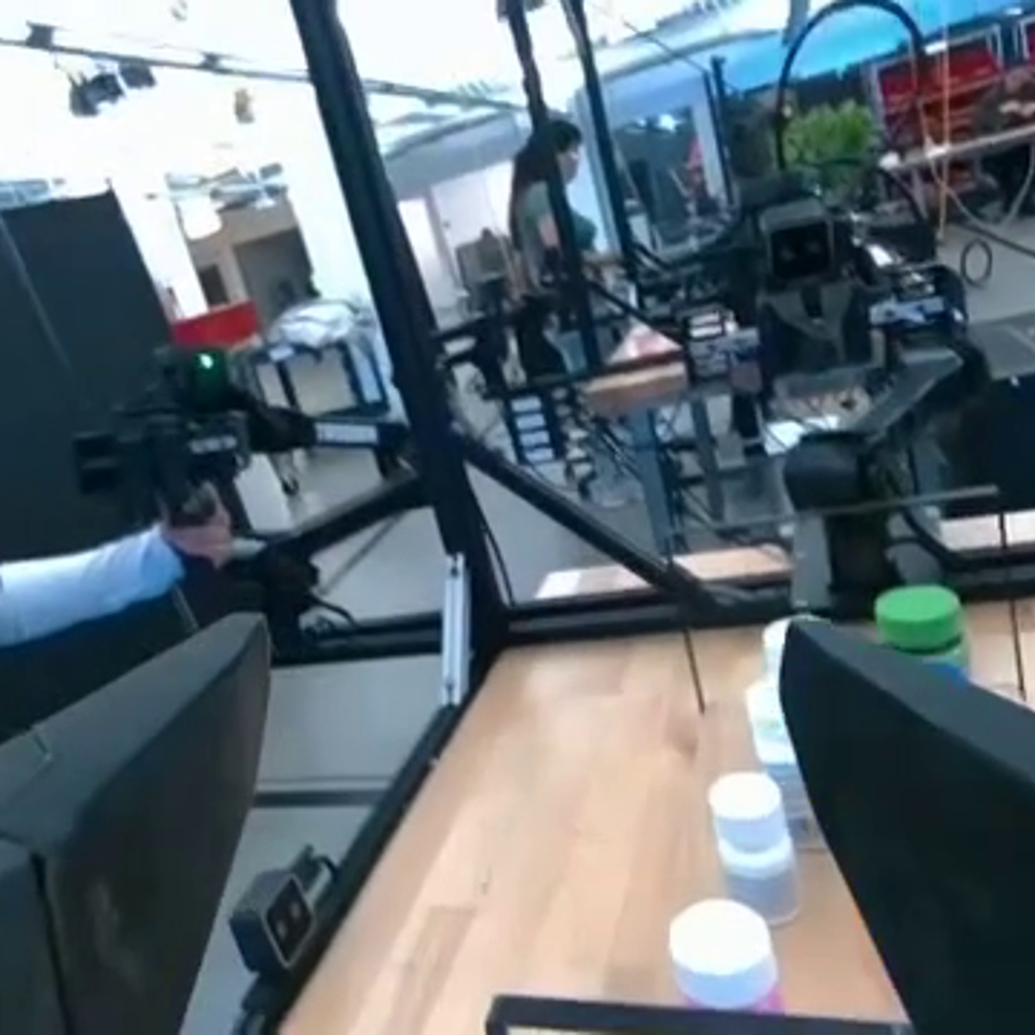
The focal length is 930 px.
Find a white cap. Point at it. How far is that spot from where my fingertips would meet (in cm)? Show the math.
Where the fingertips would meet: pixel (526, 673), depth ≈ 10.9 cm
White cap: pixel (723, 958), depth ≈ 35.7 cm
Ahead = object depth − fingertip depth = 35.7 − 10.9 = 24.8 cm
Right of the fingertips ≈ 10.0 cm
Down from the fingertips ≈ 15.3 cm
Straight-line distance = √(ahead² + right² + down²) = √(24.8² + 10.0² + 15.3²) = 30.8 cm
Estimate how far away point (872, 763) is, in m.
0.09
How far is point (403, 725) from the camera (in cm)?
98.0
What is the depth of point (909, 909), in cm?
8.3
